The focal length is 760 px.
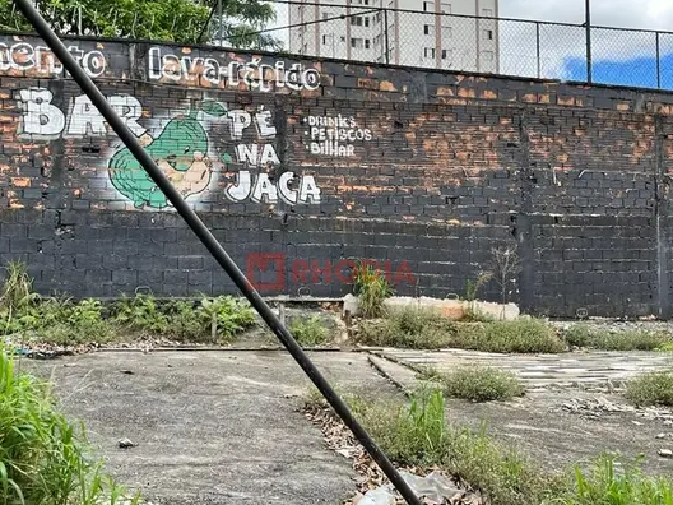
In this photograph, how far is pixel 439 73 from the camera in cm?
1054

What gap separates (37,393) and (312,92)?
7.66 meters

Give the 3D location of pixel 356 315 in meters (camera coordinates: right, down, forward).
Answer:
(0.24, 0.79, 9.43)

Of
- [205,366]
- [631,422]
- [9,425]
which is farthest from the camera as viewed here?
[205,366]

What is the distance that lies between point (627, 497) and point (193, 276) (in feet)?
23.1

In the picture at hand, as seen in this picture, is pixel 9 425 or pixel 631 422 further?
pixel 631 422

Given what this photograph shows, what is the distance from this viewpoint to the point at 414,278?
405 inches

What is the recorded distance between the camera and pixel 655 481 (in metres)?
3.54

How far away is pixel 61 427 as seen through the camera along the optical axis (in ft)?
8.33

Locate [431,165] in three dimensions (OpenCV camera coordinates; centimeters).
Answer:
(131, -120, 1052)

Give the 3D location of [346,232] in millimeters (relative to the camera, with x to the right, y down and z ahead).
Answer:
(125, -259, 10042)

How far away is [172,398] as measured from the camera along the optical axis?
5.27 m

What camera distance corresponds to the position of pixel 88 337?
309 inches

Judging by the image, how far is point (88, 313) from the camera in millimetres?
8469

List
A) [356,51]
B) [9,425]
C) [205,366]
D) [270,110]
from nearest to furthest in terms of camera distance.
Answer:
[9,425] → [205,366] → [270,110] → [356,51]

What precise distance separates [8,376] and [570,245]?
966 centimetres

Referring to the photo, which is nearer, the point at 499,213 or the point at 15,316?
the point at 15,316

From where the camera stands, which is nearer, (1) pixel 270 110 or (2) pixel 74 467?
(2) pixel 74 467

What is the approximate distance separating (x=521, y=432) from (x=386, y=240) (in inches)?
224

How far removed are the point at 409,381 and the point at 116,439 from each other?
276 cm

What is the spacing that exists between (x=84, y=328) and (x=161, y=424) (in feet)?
12.7

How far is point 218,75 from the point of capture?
378 inches

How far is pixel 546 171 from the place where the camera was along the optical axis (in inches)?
434
